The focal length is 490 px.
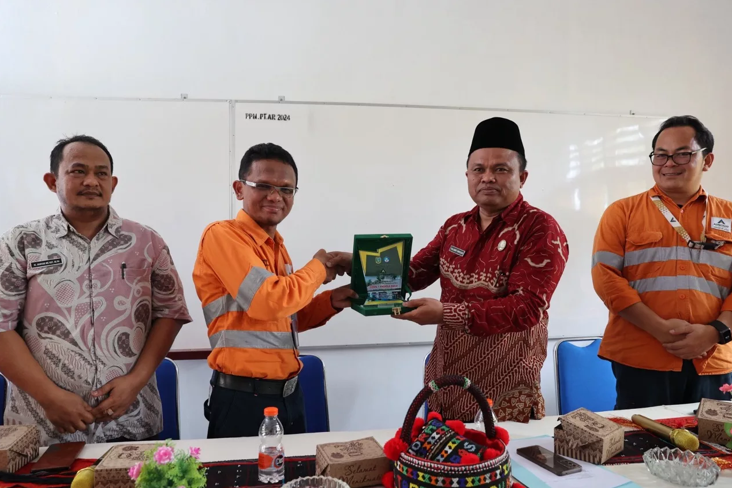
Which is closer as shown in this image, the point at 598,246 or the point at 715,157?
the point at 598,246

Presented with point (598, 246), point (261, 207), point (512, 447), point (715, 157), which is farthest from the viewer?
point (715, 157)

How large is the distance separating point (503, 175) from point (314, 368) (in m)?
1.56

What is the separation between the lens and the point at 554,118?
155 inches

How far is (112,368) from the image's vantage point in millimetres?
2095

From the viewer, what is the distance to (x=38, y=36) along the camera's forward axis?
334cm

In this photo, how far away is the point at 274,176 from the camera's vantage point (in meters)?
2.18

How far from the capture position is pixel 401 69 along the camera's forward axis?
373cm

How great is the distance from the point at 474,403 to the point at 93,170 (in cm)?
194

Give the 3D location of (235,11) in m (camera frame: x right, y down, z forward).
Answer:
(-0.94, -1.66, 3.51)

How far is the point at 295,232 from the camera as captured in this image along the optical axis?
3615mm

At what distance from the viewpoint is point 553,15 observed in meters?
3.94

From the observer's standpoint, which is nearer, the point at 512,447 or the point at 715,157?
the point at 512,447

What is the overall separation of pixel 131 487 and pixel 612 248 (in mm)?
2511

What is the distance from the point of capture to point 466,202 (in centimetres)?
386

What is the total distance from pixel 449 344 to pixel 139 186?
8.08 feet

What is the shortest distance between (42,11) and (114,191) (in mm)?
1299

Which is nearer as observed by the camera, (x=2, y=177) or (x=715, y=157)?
(x=2, y=177)

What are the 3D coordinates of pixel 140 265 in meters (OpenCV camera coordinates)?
(-1.02, 0.10, 2.22)

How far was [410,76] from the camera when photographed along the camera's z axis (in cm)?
374

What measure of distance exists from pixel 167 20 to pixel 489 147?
8.41 feet

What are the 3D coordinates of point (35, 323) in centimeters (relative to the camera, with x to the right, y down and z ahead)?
(-139, 33, 205)

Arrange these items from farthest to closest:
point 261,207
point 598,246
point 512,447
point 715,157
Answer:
point 715,157, point 598,246, point 261,207, point 512,447
